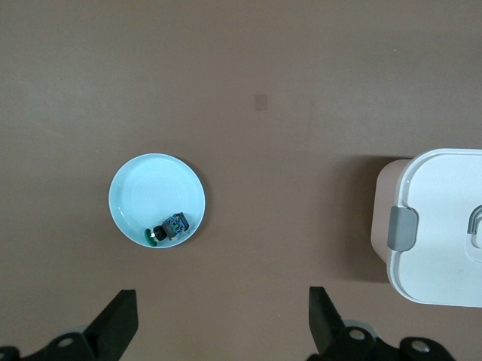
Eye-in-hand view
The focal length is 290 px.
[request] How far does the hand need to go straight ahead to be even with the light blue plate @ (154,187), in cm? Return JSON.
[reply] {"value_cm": 40.6}
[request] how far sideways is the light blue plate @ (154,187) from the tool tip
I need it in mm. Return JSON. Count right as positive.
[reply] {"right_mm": -163}
